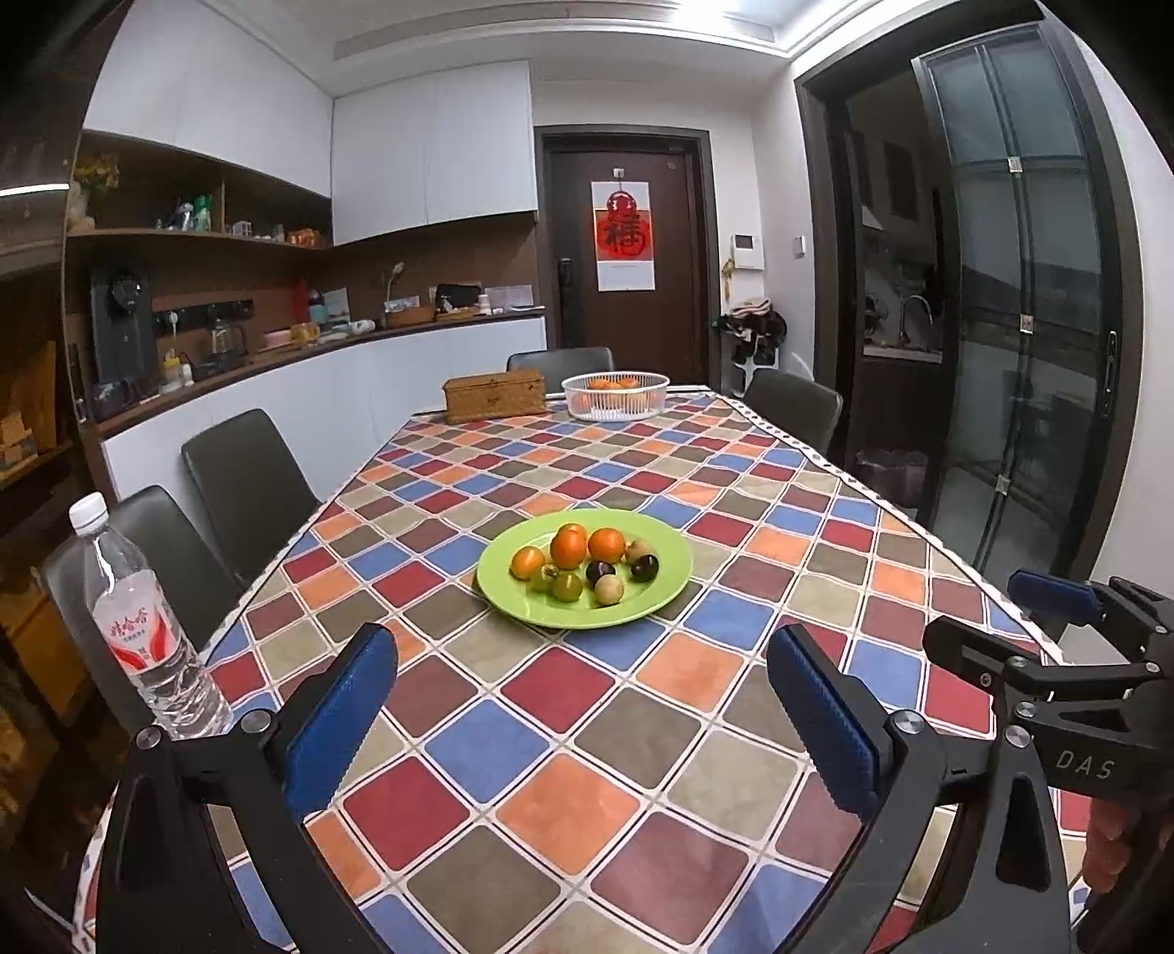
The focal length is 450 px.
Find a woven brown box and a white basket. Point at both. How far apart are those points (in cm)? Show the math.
Woven brown box: at (511, 392), depth ~ 109.4 cm
White basket: at (637, 402), depth ~ 102.3 cm
Offset across the image ~ 30.7 cm
Depth offset = 109.4 - 102.3 = 7.1 cm
Distance = sqrt(offset across the image**2 + depth offset**2) = sqrt(30.7**2 + 7.1**2) = 31.5 cm
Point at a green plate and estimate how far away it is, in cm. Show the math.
Position in the image: (503, 591)
Edge pixels: (477, 569), (691, 569)
Size in the image = 691 - 477 = 214 px
Actual size ~ 21.7 cm
Depth = focal length * actual size / size in the image = 450 * 21.7 / 214 = 45.6 cm
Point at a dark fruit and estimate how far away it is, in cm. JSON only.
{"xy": [646, 568], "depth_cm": 43.6}
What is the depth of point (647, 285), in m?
2.391
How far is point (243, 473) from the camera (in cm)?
91.6
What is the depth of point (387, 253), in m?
1.987
